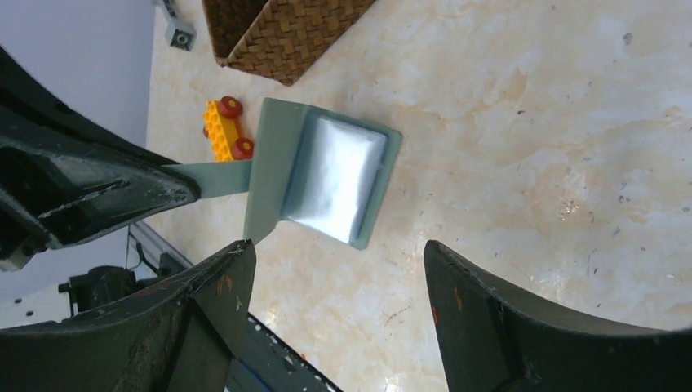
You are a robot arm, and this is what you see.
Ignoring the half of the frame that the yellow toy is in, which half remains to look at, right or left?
right
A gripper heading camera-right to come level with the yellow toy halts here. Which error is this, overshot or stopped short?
overshot
